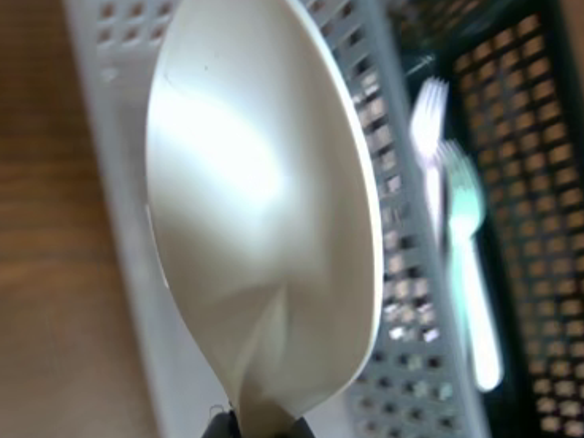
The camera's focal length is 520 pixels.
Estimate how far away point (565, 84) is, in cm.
27.0
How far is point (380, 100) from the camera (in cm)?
22.2
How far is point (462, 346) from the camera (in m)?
0.215
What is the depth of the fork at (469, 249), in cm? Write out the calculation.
Physical span ≈ 15.5 cm
Edges: (459, 147), (484, 391)
Apparent span = sqrt((484 - 459)^2 + (391 - 147)^2) = 245 px
Depth = focal length * physical span / apparent span = 520 * 15.5 / 245 = 32.9 cm
